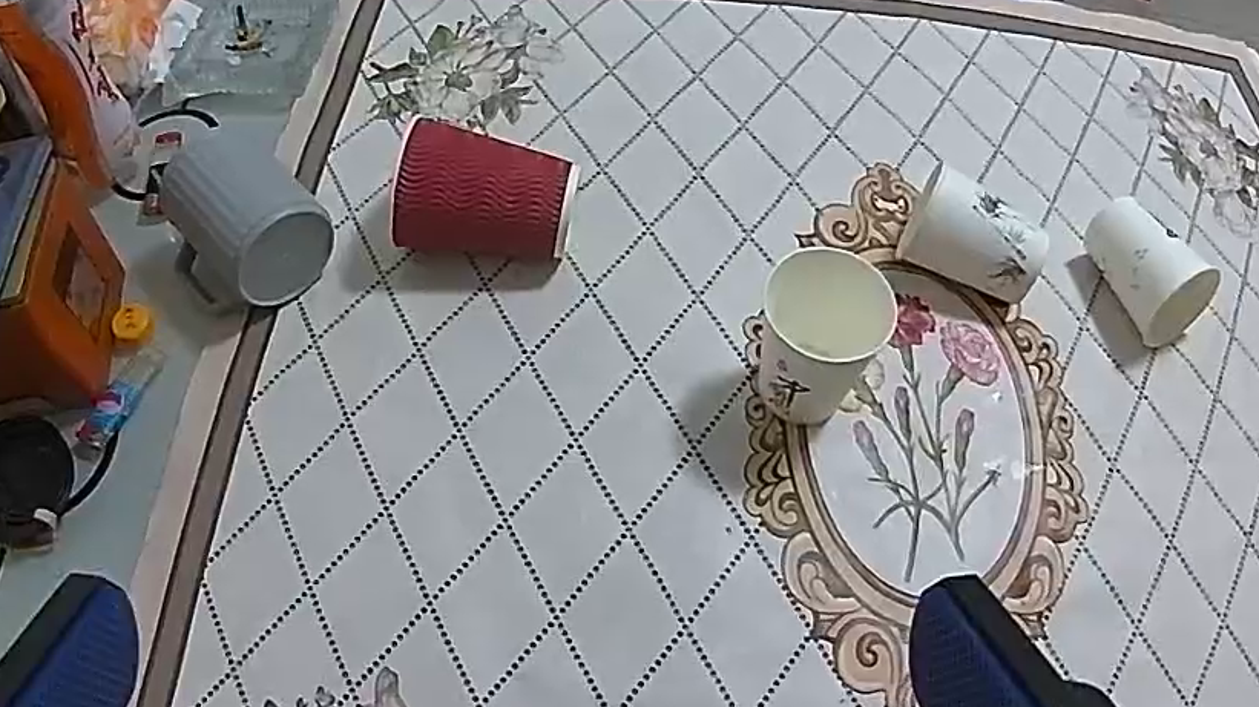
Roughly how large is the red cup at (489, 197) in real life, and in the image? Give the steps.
Actual span ≈ 10.8 cm
Endpoints: (394, 179), (568, 212)
Span in the image = √((568 − 394)² + (212 − 179)²) = 177 px
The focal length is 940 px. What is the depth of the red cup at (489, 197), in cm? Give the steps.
Depth = focal length × actual span ÷ span in the image = 940 × 10.8 ÷ 177 = 57.4 cm
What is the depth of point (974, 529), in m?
0.49
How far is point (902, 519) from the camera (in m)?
0.50
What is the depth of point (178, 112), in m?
0.73
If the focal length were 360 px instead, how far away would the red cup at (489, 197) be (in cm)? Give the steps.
Depth = focal length × actual span ÷ span in the image = 360 × 10.8 ÷ 177 = 22.0 cm
